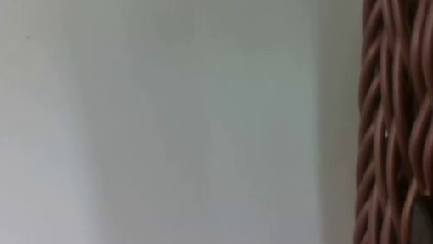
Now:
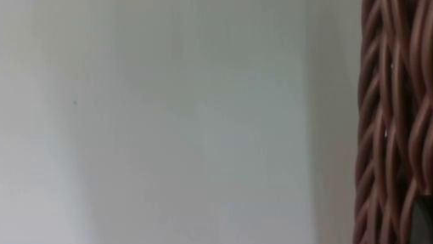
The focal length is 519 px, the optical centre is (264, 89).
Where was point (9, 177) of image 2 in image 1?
out of view
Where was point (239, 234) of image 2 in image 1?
[214, 178]
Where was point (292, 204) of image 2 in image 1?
[271, 149]
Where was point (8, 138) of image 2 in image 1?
out of view
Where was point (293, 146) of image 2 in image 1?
[271, 89]
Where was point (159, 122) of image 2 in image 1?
[122, 61]
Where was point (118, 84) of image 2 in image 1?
[75, 19]
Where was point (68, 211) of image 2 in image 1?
[28, 151]
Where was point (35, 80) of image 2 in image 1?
out of view
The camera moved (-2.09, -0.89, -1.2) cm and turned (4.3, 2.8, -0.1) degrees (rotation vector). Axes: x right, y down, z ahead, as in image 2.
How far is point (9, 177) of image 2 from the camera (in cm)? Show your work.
Same point in image 1: out of view, so can't triangulate
Depth ≈ 17.9 cm
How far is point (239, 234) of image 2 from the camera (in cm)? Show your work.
Same point in image 1: (214, 178)
Lens distortion: small
Without the rotation = (214, 178) rotated by (-4.3, -2.8, 0.1) degrees = (187, 219)
Disparity in x = 187 − 239 = -52 px
Pixels from centre = 187 − 264 = -77 px
Depth = (focal length × move right − pixels from centre × move ahead) ÷ disparity = (519 × (-2.09) − (-77) × (-1.2)) ÷ (-52) = (-1084.71 − 92.4) ÷ (-52) = -1177.11 ÷ (-52) = 22.6 cm
